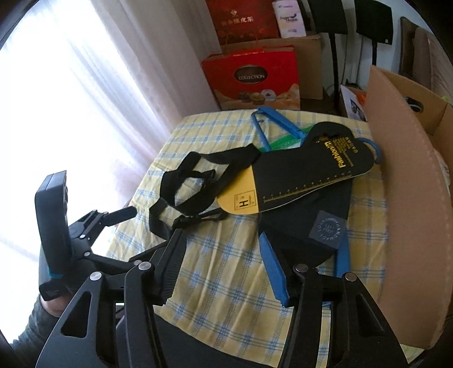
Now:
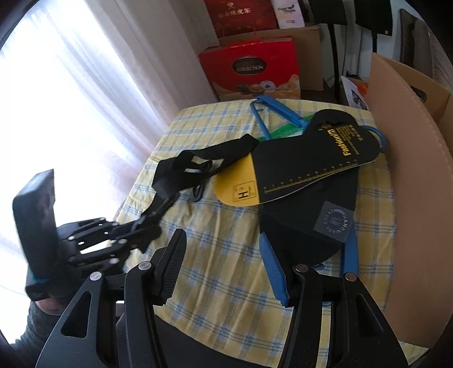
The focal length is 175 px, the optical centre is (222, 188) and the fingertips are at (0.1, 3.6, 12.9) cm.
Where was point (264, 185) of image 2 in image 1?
[263, 195]
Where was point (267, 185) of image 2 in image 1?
[266, 194]
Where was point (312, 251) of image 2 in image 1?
[307, 256]
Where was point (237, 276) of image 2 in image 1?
[236, 279]
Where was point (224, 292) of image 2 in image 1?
[224, 294]
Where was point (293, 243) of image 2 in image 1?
[289, 249]
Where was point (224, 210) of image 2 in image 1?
[225, 218]
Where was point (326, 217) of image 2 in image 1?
[321, 225]
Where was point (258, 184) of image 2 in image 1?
[258, 194]
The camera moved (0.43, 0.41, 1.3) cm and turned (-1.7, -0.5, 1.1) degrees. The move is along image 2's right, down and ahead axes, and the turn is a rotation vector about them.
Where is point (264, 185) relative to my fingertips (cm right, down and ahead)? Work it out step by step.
In image 1: (263, 195)
Lens distortion: small
Corrected for the turn = (263, 195) rotated by (1.7, 0.5, -1.1) degrees = (265, 189)
Shift in y = 189 - 185 = 4 px, too small to triangulate
Depth ≈ 18.3 cm
Right of the camera ≈ 4.5 cm
Down from the camera ≈ -0.2 cm
From the fingertips = (right, down, depth) - fingertips = (4.5, -0.2, 18.3) - (0.1, 3.6, 12.9) = (4.4, -3.8, 5.4) cm
Between the fingers? no
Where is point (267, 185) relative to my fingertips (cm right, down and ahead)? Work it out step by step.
In image 1: (266, 194)
Lens distortion: small
Corrected for the turn = (266, 194) rotated by (1.7, 0.5, -1.1) degrees = (268, 188)
Shift in y = 188 - 185 = 3 px, too small to triangulate
Depth ≈ 18.2 cm
Right of the camera = (x - centre x) * depth / focal length = (267 - 222) * 18.2 / 175 = 4.7 cm
Down from the camera = (y - centre y) * depth / focal length = (185 - 188) * 18.2 / 175 = -0.3 cm
From the fingertips = (right, down, depth) - fingertips = (4.7, -0.3, 18.2) - (0.1, 3.6, 12.9) = (4.6, -3.9, 5.3) cm
Between the fingers? no
